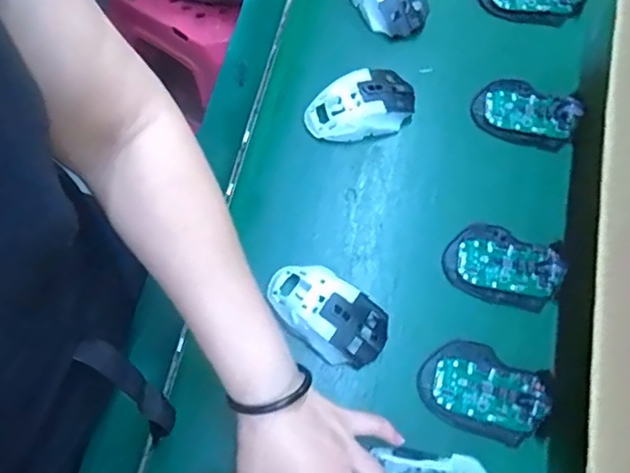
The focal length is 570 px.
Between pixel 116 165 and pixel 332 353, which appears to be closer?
pixel 116 165

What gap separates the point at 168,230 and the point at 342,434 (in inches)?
7.79

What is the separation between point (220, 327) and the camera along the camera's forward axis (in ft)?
1.251

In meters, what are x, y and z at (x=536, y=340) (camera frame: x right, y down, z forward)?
(0.200, 0.094, 0.534)

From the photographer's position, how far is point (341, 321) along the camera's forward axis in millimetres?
501

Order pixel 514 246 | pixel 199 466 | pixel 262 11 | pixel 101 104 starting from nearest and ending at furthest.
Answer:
pixel 101 104
pixel 199 466
pixel 514 246
pixel 262 11

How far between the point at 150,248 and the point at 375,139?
0.993 ft

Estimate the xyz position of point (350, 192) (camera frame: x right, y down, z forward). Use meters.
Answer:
(0.034, -0.046, 0.580)

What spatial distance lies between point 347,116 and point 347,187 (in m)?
0.073

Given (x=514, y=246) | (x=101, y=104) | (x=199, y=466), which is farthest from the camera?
(x=514, y=246)

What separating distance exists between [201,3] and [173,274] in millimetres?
759

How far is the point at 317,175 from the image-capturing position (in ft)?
1.927

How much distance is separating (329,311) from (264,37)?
0.334 metres

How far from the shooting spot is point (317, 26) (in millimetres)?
666

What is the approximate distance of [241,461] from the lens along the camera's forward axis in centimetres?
40.7

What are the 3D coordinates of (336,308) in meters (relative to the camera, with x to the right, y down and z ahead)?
(0.017, 0.063, 0.504)

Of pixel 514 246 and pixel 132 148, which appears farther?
pixel 514 246

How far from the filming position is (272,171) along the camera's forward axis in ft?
1.940

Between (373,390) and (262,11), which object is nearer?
(373,390)

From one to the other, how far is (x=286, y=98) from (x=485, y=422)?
374 mm

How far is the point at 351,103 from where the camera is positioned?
22.77 inches

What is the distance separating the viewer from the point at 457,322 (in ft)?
1.771

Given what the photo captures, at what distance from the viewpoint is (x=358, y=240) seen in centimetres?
56.0
